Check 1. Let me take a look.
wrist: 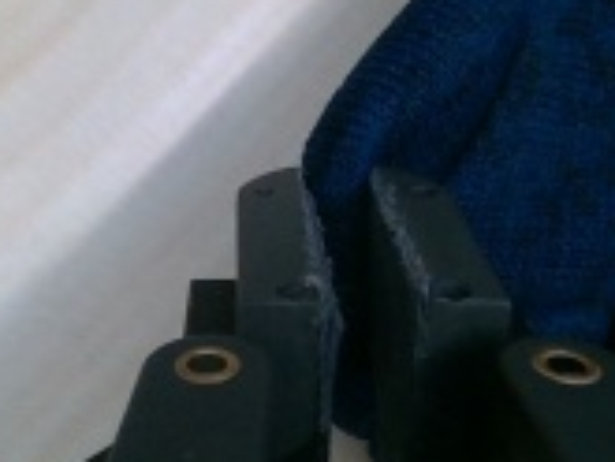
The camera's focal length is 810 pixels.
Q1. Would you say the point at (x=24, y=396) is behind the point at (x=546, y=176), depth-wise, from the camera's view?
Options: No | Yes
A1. Yes

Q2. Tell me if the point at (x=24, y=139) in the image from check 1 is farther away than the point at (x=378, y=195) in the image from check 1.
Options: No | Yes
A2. Yes

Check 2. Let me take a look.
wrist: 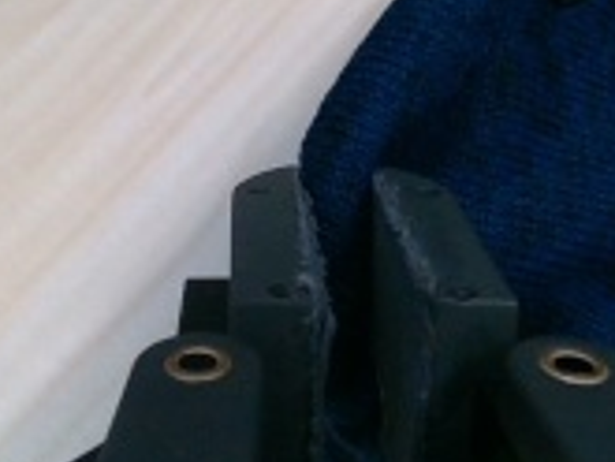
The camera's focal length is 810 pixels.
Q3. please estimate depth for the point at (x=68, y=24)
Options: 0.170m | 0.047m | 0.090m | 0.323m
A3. 0.323m

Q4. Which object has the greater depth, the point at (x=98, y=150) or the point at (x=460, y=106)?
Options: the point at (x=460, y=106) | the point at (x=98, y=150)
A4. the point at (x=98, y=150)

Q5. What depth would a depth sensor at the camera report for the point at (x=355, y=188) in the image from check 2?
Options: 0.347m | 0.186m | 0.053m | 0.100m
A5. 0.100m

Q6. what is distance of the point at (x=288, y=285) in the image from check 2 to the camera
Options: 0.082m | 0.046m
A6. 0.082m

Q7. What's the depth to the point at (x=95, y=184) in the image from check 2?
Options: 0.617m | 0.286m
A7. 0.286m

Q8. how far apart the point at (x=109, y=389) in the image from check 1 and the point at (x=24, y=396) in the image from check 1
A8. 0.016m

